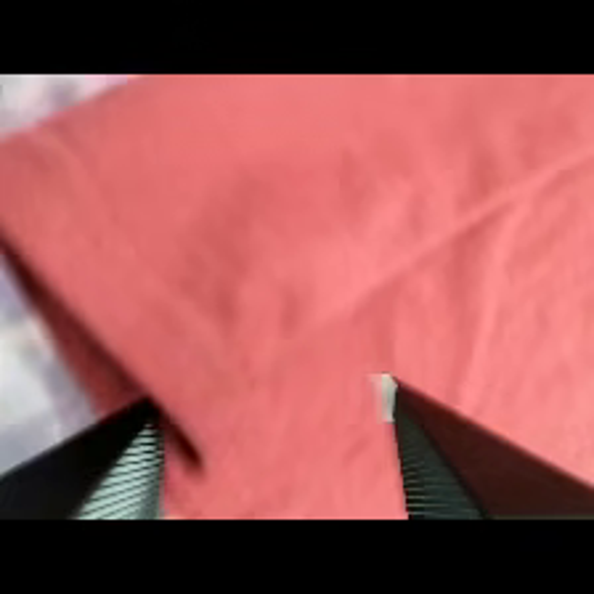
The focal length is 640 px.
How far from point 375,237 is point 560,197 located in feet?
0.26

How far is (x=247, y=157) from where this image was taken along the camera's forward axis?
0.614 ft

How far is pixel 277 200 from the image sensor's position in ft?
0.65

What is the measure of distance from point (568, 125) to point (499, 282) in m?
0.06

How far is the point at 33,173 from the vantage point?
0.542 feet

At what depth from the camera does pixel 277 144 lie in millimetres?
189

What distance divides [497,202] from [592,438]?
0.16 m

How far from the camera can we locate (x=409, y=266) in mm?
229

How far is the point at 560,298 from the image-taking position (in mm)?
268

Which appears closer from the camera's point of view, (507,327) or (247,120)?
(247,120)

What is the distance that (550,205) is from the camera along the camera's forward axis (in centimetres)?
24.2

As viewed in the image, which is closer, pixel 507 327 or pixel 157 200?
pixel 157 200

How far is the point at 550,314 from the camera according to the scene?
27.0 cm

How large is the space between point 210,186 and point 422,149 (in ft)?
0.24

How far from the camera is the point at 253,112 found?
0.598ft

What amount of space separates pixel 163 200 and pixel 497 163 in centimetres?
11.9

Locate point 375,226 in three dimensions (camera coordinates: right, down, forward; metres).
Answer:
(0.033, -0.027, 0.215)

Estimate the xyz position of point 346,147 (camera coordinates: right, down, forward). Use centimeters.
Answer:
(2.2, -5.0, 19.8)

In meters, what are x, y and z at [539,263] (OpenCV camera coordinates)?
(0.104, -0.017, 0.253)

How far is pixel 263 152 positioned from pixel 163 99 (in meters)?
0.03
